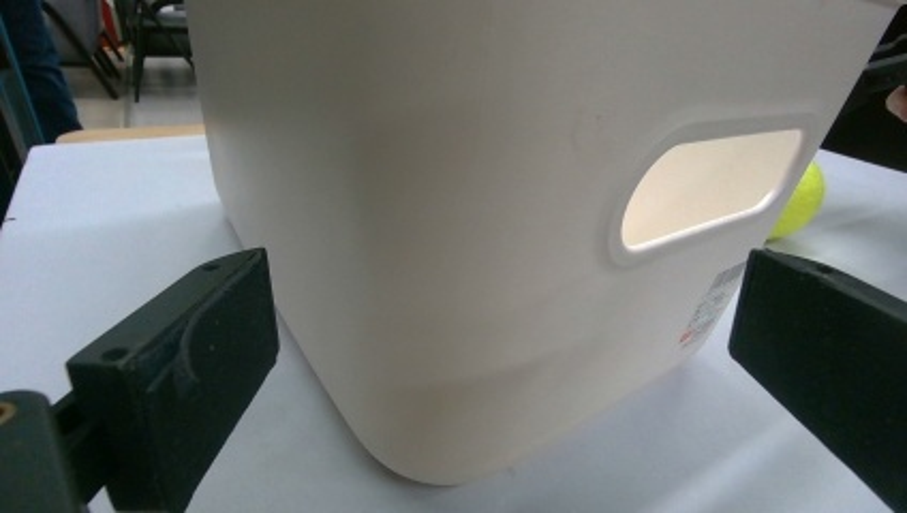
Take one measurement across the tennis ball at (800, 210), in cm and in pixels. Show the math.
Actual size ≈ 4.5 cm
Edge pixels: (786, 235), (821, 174)
Size in the image = sqrt((821 - 786)^2 + (235 - 174)^2) = 70 px
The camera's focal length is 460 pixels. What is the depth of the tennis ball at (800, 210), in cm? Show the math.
Distance = focal length * actual size / size in the image = 460 * 4.5 / 70 = 29.6 cm
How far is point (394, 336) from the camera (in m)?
0.111
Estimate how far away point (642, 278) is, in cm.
13.7
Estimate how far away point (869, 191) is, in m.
0.472
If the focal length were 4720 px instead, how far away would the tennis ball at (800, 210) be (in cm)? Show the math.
Distance = focal length * actual size / size in the image = 4720 * 4.5 / 70 = 303.4 cm
